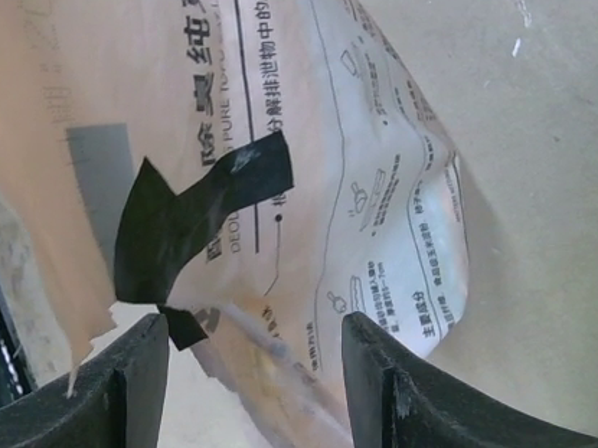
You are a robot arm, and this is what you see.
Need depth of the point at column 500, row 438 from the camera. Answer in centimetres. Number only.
6.8
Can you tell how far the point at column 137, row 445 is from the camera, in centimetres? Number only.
10.5
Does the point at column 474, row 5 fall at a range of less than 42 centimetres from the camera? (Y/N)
Y.
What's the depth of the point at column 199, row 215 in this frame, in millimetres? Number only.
140
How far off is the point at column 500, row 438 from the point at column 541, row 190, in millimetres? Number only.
253
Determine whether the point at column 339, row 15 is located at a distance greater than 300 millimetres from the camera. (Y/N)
N.
